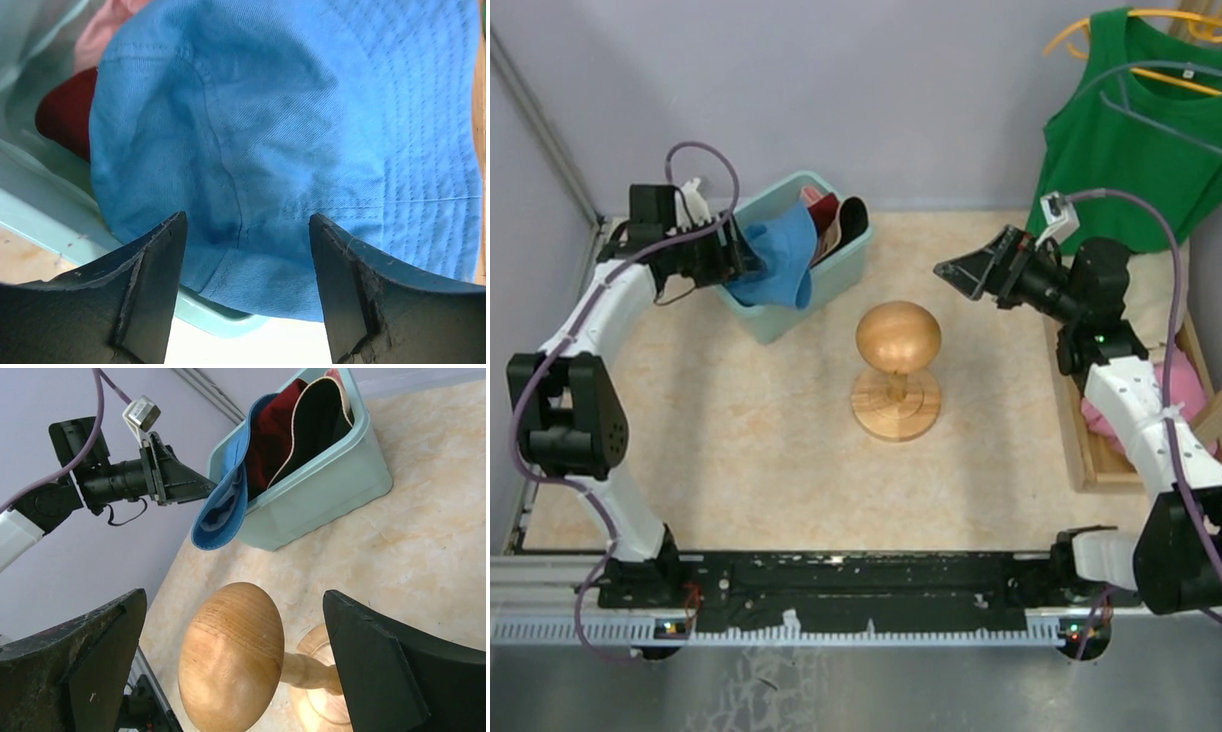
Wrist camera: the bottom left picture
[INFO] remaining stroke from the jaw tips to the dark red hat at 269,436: 28.5 cm.
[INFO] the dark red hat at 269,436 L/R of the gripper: Right.
